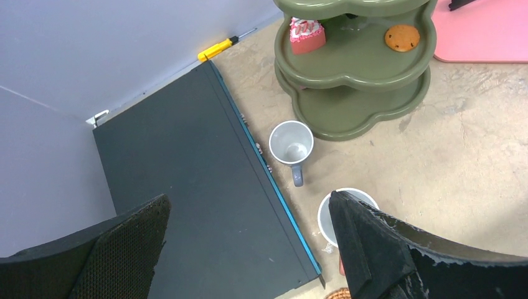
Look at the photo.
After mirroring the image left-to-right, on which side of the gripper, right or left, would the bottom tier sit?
left
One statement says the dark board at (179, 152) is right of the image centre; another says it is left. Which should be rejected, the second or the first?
the first
